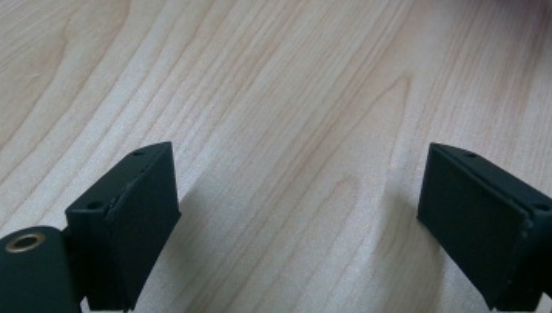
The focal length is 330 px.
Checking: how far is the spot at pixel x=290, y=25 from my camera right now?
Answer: 0.140 m
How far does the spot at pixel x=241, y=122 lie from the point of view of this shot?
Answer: 0.118 m
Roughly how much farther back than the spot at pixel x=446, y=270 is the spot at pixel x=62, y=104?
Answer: 0.023 m
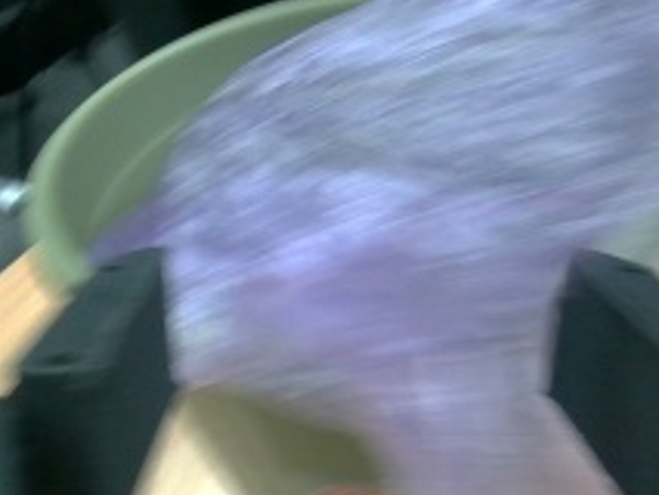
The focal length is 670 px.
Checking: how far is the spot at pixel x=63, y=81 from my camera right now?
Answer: 2.288 m
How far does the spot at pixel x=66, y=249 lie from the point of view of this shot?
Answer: 0.194 m
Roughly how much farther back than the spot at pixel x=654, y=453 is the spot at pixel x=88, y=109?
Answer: 0.179 m
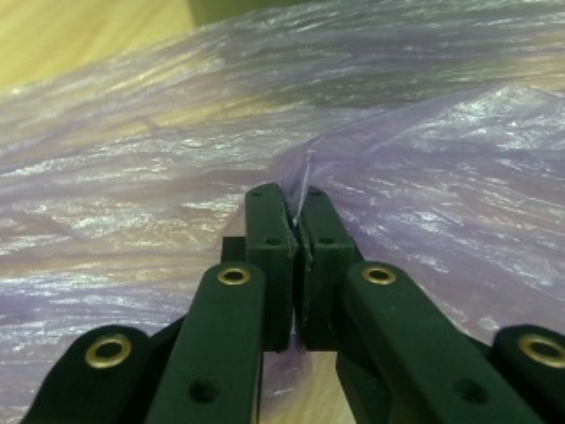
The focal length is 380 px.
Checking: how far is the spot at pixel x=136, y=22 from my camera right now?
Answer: 0.195 m
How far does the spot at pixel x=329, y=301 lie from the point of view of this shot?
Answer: 0.083 m
